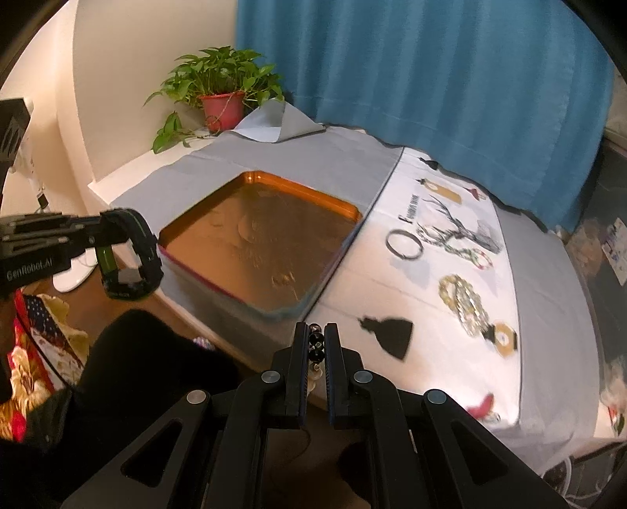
Estimate depth: the surface at column 177, row 111.
[A] 127.5 centimeters [B] 27.2 centimeters [C] 58.8 centimeters [D] 276.2 centimeters
[C]
Estimate depth: the surface at column 447, row 89.
[A] 265.8 centimeters [B] 48.4 centimeters [C] 150.7 centimeters [D] 85.4 centimeters
[B]
Estimate depth: the surface at column 403, row 119.
[A] 59.3 centimeters [B] 27.2 centimeters
[A]
Estimate depth: the surface at column 228, row 331.
[A] 87.9 centimeters [B] 48.6 centimeters [C] 26.8 centimeters [D] 14.8 centimeters
[C]
